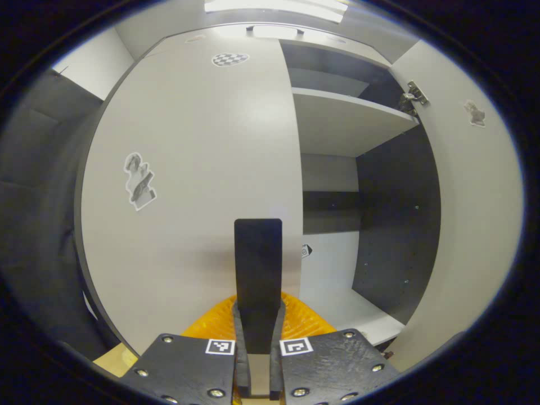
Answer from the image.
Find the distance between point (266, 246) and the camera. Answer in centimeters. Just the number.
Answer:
11.5
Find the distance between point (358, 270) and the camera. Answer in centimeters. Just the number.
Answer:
43.9
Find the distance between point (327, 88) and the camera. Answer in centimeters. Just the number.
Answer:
33.0
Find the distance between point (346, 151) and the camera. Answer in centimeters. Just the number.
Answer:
40.2
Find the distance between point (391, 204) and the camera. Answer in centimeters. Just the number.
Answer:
32.8
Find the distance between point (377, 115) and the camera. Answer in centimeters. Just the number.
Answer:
21.1
